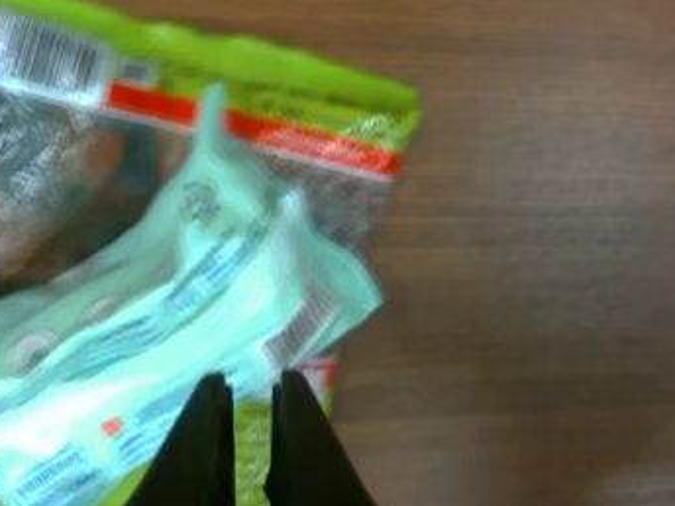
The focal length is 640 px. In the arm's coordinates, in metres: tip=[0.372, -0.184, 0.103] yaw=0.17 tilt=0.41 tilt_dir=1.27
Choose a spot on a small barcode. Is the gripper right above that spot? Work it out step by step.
Small barcode: at (30, 55)
Spot straight below the gripper: (207, 308)
Error right in the picture ~ -0.046 m
Error up in the picture ~ 0.062 m
Picture right, in the arm's axes = (cos(yaw), sin(yaw)) = (cos(0.17), sin(0.17)) = (0.986, 0.169)
Picture up, in the arm's axes = (-sin(yaw), cos(yaw)) = (-0.169, 0.986)
Move = error right * picture right + error up * picture up = -0.046 * (0.986, 0.169) + 0.062 * (-0.169, 0.986) = (-0.056, 0.053) m
Target = tip + move = (0.372, -0.184) + (-0.056, 0.053) = (0.316, -0.131) m
Length of the move = sqrt((-0.056)**2 + 0.053**2) = 0.077 m
Lined up (within 0.02 m)? 0.077 >= 0.02, so no
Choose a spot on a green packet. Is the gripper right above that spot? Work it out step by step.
Green packet: at (83, 79)
Spot straight below the gripper: (207, 308)
Error right in the picture ~ -0.031 m
Error up in the picture ~ 0.055 m
Picture right, in the arm's axes = (cos(yaw), sin(yaw)) = (cos(0.17), sin(0.17)) = (0.986, 0.169)
Picture up, in the arm's axes = (-sin(yaw), cos(yaw)) = (-0.169, 0.986)
Move = error right * picture right + error up * picture up = -0.031 * (0.986, 0.169) + 0.055 * (-0.169, 0.986) = (-0.040, 0.049) m
Target = tip + move = (0.372, -0.184) + (-0.040, 0.049) = (0.332, -0.135) m
Length of the move = sqrt((-0.040)**2 + 0.049**2) = 0.063 m
Lined up (within 0.02 m)? 0.063 >= 0.02, so no
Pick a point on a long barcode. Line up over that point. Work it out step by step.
Long barcode: at (318, 310)
Spot straight below the gripper: (207, 308)
Error right in the picture ~ 0.028 m
Error up in the picture ~ -0.004 m
Picture right, in the arm's axes = (cos(yaw), sin(yaw)) = (cos(0.17), sin(0.17)) = (0.986, 0.169)
Picture up, in the arm's axes = (-sin(yaw), cos(yaw)) = (-0.169, 0.986)
Move = error right * picture right + error up * picture up = 0.028 * (0.986, 0.169) + (-0.004) * (-0.169, 0.986) = (0.028, 0.001) m
Target = tip + move = (0.372, -0.184) + (0.028, 0.001) = (0.400, -0.183) m
Length of the move = sqrt(0.028**2 + 0.001**2) = 0.028 m
Already lined up (within 0.02 m)? 0.028 >= 0.02, so no
